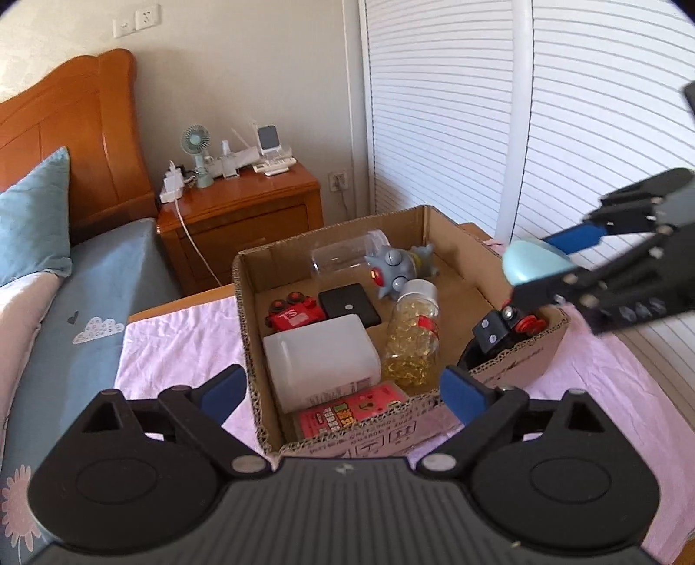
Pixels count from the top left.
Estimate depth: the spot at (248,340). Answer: Approx. 25.1 centimeters
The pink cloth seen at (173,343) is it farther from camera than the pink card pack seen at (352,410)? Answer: Yes
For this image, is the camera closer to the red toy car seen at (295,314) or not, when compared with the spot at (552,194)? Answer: Yes
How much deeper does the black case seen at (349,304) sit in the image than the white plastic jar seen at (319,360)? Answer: Approx. 10.0 centimeters
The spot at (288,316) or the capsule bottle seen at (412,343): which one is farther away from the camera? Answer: The spot at (288,316)
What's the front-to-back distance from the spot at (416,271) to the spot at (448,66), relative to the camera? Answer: Approx. 30.8 centimeters
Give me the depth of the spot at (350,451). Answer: Approx. 19.6 centimeters
